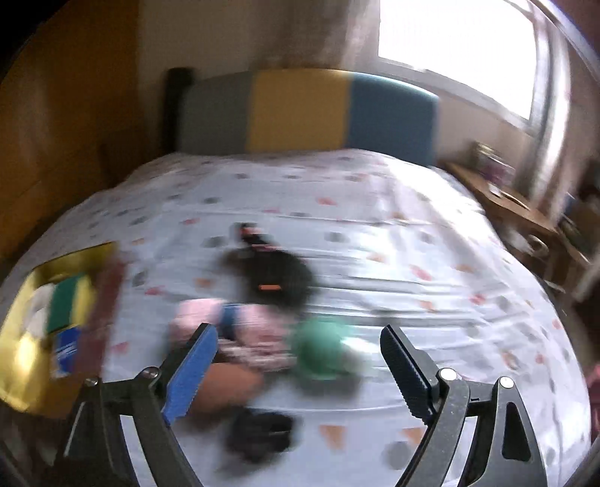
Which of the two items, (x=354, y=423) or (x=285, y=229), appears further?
(x=285, y=229)

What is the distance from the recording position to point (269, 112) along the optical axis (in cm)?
76.4

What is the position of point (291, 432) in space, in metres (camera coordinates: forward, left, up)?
(0.150, 0.006, -0.139)

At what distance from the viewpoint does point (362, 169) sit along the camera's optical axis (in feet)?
1.873

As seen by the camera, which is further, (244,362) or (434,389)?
(244,362)

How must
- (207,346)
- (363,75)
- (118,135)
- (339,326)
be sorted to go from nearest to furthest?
1. (207,346)
2. (339,326)
3. (363,75)
4. (118,135)

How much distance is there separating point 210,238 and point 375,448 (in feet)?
1.239

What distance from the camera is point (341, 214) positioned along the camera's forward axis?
44.5cm

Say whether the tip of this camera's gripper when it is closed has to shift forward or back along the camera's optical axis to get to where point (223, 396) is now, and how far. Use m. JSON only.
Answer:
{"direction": "forward", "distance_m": 0.028}

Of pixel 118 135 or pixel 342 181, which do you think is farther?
pixel 118 135

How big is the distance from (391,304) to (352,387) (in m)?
0.126

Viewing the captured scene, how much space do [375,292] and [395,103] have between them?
0.788m

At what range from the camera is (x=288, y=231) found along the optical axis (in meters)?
0.398

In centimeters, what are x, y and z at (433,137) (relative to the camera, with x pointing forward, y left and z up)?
(70.1, -53.9, 49.5)

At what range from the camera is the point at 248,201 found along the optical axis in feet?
1.582

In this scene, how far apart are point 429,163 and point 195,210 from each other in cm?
85.8

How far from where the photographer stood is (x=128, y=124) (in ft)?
3.053

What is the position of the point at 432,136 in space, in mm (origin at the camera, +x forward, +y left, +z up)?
(700, -530, 494)

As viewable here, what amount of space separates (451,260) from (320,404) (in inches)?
12.91

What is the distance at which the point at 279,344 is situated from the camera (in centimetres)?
21.9

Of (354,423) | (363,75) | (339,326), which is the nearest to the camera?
(354,423)

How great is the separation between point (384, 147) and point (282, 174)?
445mm

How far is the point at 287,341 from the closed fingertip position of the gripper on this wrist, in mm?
105

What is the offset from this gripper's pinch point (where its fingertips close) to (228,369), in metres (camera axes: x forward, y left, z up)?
(0.049, 0.061, -0.056)

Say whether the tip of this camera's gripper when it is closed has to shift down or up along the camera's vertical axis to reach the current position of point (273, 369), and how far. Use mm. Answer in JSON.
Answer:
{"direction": "down", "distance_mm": 63}

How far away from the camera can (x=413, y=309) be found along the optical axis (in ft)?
0.916

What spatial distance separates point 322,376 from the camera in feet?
0.659
